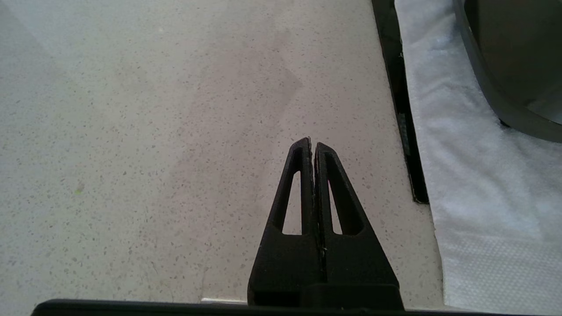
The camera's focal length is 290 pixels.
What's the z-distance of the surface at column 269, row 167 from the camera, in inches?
Somewhere near 12.6in.
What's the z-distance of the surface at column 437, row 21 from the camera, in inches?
Somewhere near 16.5in.
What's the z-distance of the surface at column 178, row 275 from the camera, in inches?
Somewhere near 10.4in.
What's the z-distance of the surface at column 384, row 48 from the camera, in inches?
Somewhere near 16.6in.
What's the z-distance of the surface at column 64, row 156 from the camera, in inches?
Somewhere near 12.9in.
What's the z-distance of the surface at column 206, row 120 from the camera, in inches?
Somewhere near 13.9in.
